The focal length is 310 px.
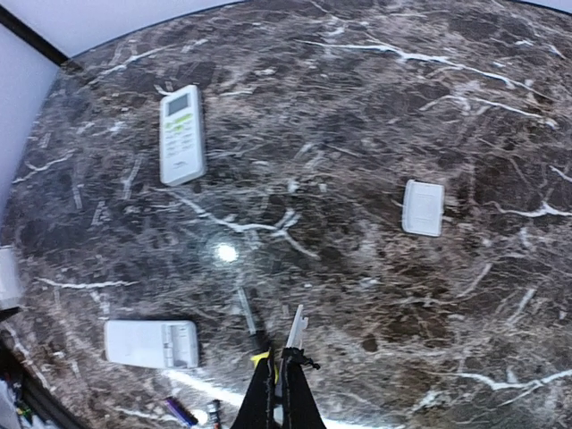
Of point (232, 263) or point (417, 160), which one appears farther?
point (232, 263)

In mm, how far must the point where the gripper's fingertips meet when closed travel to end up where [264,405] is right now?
29

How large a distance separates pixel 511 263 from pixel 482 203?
6.3 cm

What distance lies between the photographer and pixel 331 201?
29.2 centimetres

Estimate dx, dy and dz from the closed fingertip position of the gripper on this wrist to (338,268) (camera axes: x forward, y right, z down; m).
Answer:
(0.180, 0.055, -0.003)

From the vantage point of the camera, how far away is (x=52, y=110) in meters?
0.559

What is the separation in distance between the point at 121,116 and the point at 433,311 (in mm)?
506

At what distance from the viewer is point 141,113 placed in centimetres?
42.1

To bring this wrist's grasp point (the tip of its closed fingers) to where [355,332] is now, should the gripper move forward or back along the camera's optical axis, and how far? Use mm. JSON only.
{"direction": "forward", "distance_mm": 159}

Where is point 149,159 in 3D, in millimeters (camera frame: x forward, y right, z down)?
(387, -174, -76)

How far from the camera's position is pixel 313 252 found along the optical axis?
28.5cm

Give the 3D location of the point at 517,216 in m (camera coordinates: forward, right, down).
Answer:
(0.228, 0.226, 0.001)

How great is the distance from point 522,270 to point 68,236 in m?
0.593

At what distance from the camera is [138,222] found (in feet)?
1.196

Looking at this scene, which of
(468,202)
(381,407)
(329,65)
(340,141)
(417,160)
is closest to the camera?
(381,407)

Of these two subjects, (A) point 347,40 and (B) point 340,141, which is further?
(A) point 347,40

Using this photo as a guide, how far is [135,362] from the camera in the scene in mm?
295

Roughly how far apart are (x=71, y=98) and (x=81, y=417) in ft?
2.026

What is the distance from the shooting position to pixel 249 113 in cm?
35.2

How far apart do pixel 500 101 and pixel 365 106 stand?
0.516 ft

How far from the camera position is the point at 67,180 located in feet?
1.481

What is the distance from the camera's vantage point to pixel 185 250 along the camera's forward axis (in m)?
0.330

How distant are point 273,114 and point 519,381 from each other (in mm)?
380

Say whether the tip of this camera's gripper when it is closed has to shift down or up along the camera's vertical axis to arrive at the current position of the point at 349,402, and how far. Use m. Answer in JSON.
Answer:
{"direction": "down", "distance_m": 0.117}

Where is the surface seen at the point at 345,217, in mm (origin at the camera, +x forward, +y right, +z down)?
(284, 64, 2)

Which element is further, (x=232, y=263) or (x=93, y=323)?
(x=93, y=323)

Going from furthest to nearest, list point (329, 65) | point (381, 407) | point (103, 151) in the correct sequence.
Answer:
point (103, 151), point (329, 65), point (381, 407)
